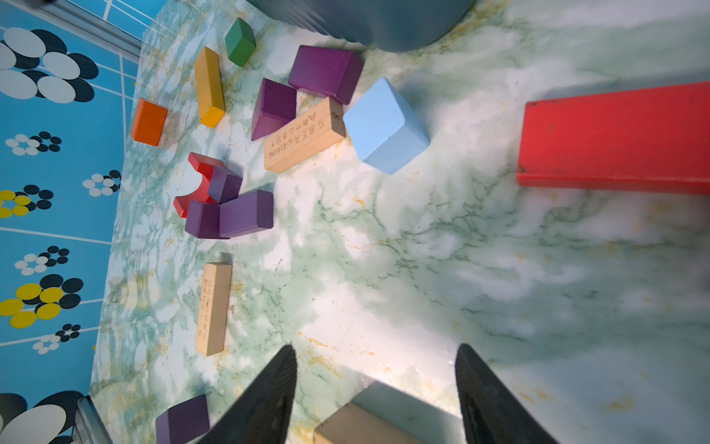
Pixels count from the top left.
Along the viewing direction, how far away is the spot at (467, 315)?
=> 0.117 m
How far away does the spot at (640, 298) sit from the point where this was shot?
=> 0.087 m
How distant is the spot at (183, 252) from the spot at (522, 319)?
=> 0.334 m
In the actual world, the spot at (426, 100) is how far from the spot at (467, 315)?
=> 0.108 m
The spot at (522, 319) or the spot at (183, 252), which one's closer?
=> the spot at (522, 319)
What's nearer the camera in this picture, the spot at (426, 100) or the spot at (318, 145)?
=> the spot at (426, 100)
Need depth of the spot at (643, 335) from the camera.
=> 0.086 m
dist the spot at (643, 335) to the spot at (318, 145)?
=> 0.180 m
